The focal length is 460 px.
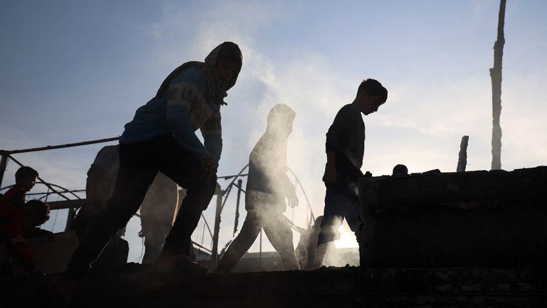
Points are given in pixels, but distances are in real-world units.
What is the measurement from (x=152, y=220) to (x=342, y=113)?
2.97m

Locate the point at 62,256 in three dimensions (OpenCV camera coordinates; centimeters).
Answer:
(-277, 135, 602)

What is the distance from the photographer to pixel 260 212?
5422mm

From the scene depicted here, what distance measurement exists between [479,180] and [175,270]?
1974mm

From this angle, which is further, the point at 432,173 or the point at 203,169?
the point at 203,169

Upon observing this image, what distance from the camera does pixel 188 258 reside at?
10.5ft

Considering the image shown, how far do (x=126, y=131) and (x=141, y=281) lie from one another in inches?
43.6

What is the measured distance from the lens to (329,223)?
502 cm

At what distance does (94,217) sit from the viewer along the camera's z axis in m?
5.74

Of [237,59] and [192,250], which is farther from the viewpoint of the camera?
[192,250]

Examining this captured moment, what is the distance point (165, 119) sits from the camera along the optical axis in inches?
134

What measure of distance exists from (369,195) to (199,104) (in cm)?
155

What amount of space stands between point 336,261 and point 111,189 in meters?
5.62

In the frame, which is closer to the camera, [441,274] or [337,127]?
[441,274]

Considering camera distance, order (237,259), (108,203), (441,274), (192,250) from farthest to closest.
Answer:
(192,250)
(237,259)
(108,203)
(441,274)

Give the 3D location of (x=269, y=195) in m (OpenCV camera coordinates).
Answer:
(-0.04, 0.51, 5.62)

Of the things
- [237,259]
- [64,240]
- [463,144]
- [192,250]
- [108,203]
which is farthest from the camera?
[463,144]

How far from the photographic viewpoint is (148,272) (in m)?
3.00

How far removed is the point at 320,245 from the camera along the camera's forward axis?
4961mm

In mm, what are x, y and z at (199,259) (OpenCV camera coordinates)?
(-3099, 4452, 19297)

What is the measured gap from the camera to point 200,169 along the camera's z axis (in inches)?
127

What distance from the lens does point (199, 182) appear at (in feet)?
10.7

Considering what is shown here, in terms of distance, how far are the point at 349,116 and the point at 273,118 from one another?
1.05 meters
